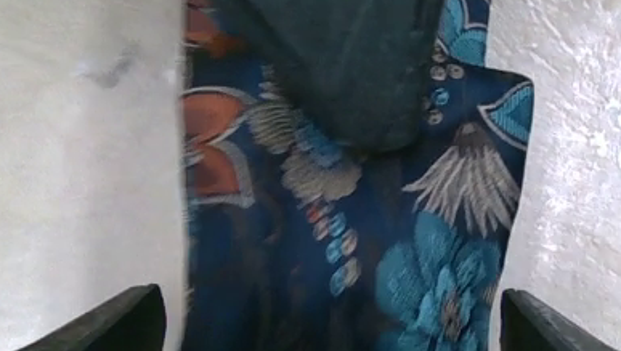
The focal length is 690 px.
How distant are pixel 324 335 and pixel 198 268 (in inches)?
0.91

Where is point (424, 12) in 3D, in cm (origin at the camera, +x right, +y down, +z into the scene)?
(1.6, -2.3, 9.8)

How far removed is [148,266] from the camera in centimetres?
16.9

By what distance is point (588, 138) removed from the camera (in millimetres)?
167

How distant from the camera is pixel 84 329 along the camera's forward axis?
11.7cm

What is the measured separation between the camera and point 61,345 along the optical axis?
10.9cm

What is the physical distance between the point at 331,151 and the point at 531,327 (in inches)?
1.80

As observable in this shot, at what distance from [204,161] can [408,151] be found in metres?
0.033

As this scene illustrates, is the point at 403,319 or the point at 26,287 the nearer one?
the point at 403,319

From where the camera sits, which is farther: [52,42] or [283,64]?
[52,42]

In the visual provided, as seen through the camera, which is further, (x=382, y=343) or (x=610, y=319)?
(x=610, y=319)

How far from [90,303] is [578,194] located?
12.2 cm

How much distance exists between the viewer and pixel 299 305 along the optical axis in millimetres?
112

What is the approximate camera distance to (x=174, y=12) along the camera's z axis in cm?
16.7

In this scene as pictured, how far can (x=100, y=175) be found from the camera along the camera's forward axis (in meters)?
0.169

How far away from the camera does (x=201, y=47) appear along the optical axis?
0.392 ft

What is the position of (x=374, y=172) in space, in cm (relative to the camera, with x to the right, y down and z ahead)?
(1.1, 0.0, 11.2)

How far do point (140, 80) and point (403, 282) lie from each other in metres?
0.088

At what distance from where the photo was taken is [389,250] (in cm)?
11.2

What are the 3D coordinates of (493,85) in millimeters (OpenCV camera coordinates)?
(31, -15, 115)

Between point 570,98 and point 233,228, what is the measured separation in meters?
0.098
